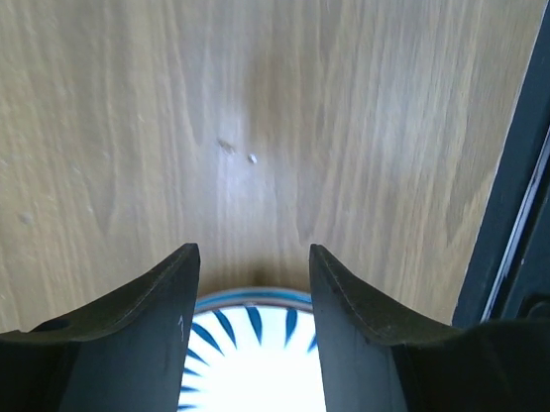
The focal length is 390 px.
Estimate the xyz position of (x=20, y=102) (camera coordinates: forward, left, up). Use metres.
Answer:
(0.231, 0.155, 0.063)

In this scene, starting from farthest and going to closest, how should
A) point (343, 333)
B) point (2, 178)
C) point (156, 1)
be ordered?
1. point (2, 178)
2. point (156, 1)
3. point (343, 333)

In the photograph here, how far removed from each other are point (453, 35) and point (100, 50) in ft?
0.63

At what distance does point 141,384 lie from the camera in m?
0.08

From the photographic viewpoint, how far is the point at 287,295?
0.835ft

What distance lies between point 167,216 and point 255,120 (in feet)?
0.29

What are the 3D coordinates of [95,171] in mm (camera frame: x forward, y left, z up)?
(247, 115, 22)

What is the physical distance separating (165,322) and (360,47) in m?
0.17

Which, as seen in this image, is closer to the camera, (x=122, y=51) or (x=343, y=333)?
(x=343, y=333)

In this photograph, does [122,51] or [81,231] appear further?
[81,231]

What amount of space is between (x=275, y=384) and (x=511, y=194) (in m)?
0.21

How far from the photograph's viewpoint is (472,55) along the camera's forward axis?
0.21 metres

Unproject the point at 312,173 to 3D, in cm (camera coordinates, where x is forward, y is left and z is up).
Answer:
(23.8, -2.3, 2.0)

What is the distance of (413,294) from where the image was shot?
0.883 ft

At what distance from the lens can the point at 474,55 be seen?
0.21 meters

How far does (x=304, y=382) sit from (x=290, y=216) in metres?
0.13

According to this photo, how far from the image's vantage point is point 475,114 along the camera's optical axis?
0.22m

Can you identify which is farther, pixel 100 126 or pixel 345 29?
pixel 100 126

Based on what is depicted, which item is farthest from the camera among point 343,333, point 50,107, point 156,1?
point 50,107

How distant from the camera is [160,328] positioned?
0.10m

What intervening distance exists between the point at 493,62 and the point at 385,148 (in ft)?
0.23

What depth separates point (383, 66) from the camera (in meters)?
0.21

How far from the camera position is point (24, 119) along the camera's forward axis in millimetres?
235
